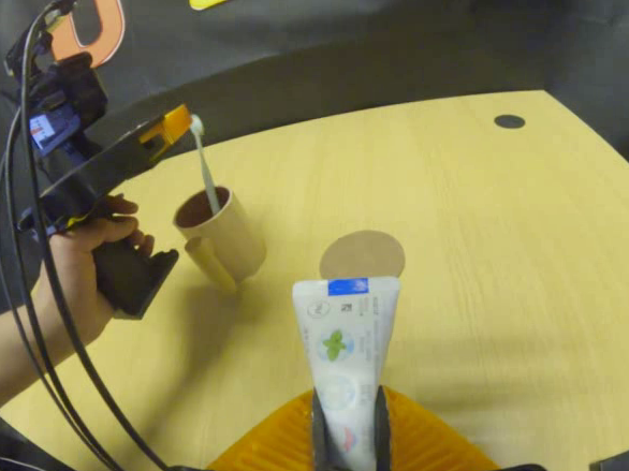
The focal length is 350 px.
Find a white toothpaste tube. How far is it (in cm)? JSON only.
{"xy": [347, 348], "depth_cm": 13.0}
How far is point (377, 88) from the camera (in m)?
0.622
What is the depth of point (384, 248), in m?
0.365
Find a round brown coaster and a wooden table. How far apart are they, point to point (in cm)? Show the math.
Round brown coaster: pixel (362, 255), depth ≈ 36.4 cm
Wooden table: pixel (527, 274), depth ≈ 30.3 cm
Gap in the image plane ≈ 15.9 cm
Depth gap = 36.4 - 30.3 = 6.1 cm
Total distance = √(gap in the image plane² + depth gap²) = √(15.9² + 6.1²) = 17.0 cm
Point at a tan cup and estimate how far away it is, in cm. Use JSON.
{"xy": [228, 238], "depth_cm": 33.2}
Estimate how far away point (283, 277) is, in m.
0.365
